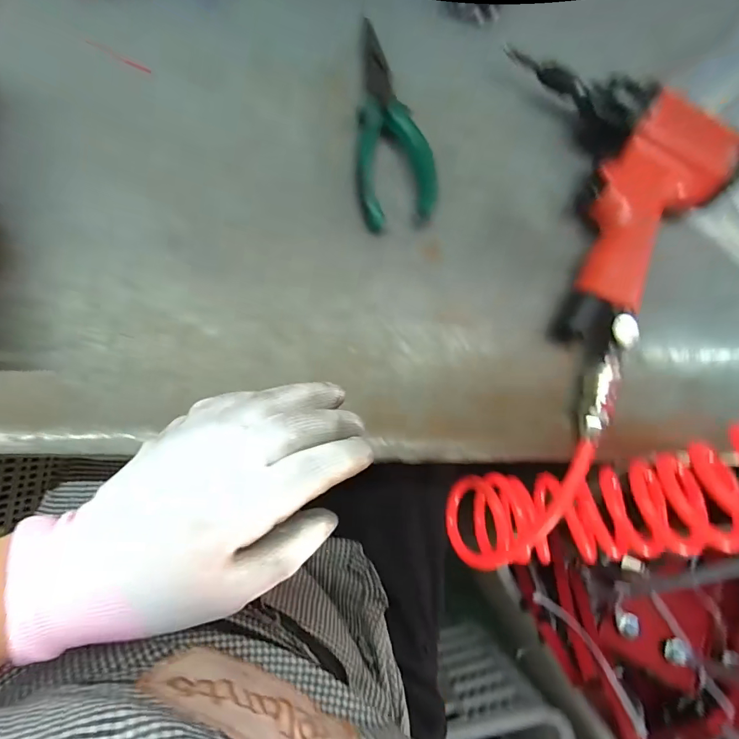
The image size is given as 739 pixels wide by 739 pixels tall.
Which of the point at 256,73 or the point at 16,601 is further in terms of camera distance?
the point at 256,73

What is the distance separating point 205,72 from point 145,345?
20.3cm

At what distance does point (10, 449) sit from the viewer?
0.265 m

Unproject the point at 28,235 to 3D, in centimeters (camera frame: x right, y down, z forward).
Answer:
(-22.8, -8.9, 28.6)

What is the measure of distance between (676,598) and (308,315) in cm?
77.6

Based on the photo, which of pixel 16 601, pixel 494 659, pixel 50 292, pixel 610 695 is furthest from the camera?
pixel 494 659

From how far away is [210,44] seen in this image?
1.058 feet

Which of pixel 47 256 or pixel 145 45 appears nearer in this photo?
pixel 47 256

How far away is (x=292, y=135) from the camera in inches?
12.57

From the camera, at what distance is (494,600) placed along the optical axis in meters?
0.937

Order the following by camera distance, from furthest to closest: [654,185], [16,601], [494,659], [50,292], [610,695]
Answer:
[494,659] → [610,695] → [654,185] → [50,292] → [16,601]

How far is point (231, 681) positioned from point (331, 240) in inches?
10.87

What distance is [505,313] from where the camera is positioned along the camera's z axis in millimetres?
316

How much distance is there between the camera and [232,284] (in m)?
0.303

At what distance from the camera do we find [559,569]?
2.152 ft

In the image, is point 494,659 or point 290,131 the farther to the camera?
point 494,659

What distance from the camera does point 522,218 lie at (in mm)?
326

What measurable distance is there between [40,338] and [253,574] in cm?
21.8

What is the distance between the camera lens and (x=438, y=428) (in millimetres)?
306

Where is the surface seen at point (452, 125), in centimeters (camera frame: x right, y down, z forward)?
(6.0, -17.8, 33.2)

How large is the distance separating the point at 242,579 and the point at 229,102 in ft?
1.042

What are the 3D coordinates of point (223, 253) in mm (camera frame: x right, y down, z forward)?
(-102, -80, 305)

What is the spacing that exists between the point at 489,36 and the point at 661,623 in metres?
0.851
